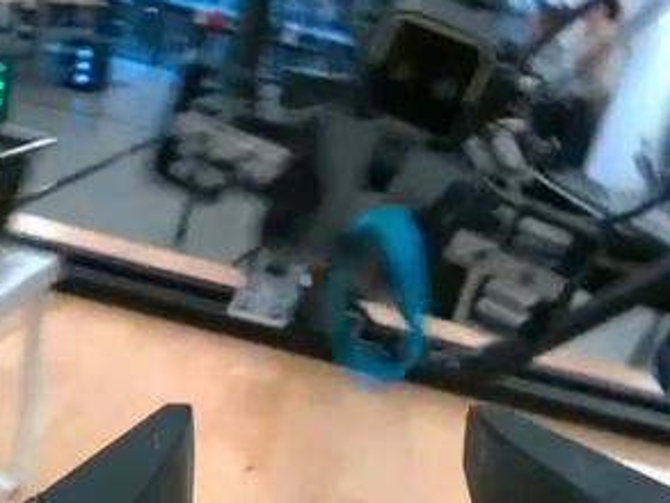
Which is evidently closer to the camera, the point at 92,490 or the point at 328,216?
the point at 92,490

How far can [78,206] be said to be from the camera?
3460 millimetres

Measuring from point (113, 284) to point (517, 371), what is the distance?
1.215 feet

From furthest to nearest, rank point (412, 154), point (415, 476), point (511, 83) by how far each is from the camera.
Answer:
point (415, 476) → point (511, 83) → point (412, 154)

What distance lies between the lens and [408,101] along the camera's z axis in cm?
32.1

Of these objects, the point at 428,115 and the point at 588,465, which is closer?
the point at 588,465

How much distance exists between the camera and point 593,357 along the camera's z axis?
31.89 inches

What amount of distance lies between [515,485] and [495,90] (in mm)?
249

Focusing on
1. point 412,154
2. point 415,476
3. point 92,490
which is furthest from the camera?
point 415,476

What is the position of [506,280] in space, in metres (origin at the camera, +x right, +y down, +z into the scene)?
(0.070, 0.012, 0.316)

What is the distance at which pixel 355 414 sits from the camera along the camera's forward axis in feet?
1.842

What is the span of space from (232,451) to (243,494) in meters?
0.046

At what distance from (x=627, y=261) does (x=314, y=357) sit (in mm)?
535

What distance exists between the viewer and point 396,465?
508 mm

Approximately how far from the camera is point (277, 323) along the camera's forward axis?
25.39 inches

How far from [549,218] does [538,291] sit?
0.100ft

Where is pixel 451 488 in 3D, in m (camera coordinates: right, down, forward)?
(0.078, 0.161, 0.501)

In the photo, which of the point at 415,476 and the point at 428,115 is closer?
the point at 428,115

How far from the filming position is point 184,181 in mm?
321

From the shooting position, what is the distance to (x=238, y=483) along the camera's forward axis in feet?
1.455

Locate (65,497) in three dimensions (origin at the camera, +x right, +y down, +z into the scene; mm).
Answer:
(-27, 25, 71)

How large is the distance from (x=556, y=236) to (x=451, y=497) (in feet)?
0.793

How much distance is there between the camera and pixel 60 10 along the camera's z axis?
16.381 feet
